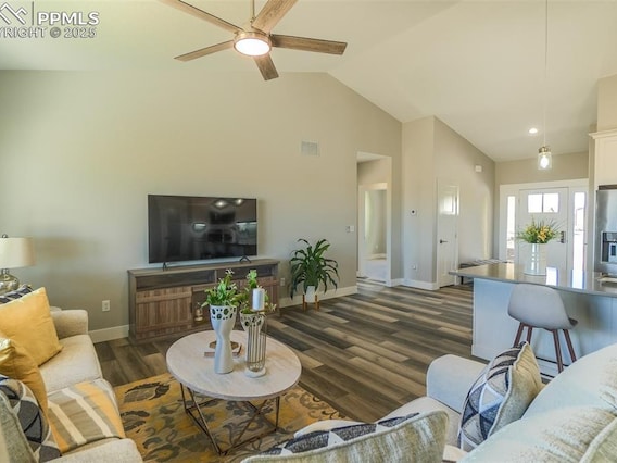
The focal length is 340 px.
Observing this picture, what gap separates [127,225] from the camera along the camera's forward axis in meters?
4.02

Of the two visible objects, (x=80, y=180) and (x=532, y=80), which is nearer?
(x=80, y=180)

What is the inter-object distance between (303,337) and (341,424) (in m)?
2.77

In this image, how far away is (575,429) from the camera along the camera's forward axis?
680 millimetres

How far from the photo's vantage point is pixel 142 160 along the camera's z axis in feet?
13.4

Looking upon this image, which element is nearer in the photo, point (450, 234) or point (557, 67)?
point (557, 67)

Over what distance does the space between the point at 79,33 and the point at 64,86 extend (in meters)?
0.83

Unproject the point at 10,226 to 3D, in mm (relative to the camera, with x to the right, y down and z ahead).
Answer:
(-2969, -49, 3438)

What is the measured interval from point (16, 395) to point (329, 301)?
479 centimetres

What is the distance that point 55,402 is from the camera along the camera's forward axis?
68.0 inches

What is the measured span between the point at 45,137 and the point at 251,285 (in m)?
3.07

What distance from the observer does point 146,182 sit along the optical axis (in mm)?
4123

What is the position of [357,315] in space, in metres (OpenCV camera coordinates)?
(0.71, 1.20, 4.90)

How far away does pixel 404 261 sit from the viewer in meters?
6.96

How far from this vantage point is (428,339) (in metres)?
3.94

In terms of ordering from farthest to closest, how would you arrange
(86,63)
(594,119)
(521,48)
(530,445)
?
1. (594,119)
2. (521,48)
3. (86,63)
4. (530,445)

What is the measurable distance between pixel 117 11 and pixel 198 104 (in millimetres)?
1640

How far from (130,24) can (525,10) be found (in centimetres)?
406

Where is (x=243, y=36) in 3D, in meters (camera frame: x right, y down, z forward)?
(-0.43, -1.30, 2.29)

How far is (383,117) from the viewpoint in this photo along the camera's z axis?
6.53 meters

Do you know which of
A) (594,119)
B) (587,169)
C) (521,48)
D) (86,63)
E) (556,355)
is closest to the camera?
(556,355)

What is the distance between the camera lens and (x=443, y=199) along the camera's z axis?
262 inches

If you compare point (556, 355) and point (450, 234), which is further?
point (450, 234)
